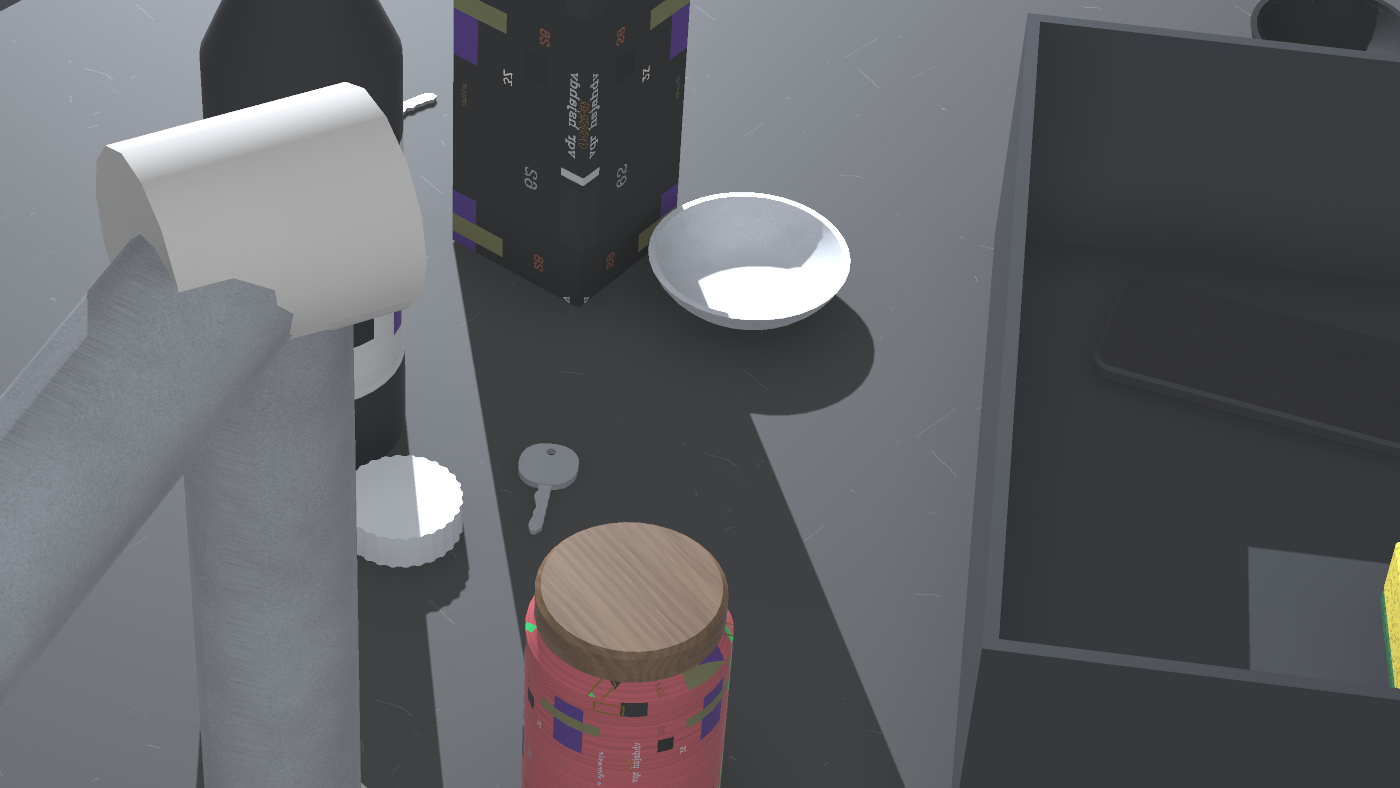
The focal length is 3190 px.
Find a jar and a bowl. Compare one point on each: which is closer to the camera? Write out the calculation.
Jar: at (626, 662), depth ~ 107.6 cm
Bowl: at (749, 259), depth ~ 141.2 cm
Compare the depths: 107.6 < 141.2
Answer: jar
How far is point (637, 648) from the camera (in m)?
1.076
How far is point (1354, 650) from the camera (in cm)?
125.3
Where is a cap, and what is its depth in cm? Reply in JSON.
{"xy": [407, 511], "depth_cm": 126.4}
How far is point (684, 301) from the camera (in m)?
1.359
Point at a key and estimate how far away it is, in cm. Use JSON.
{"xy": [546, 475], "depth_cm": 130.2}
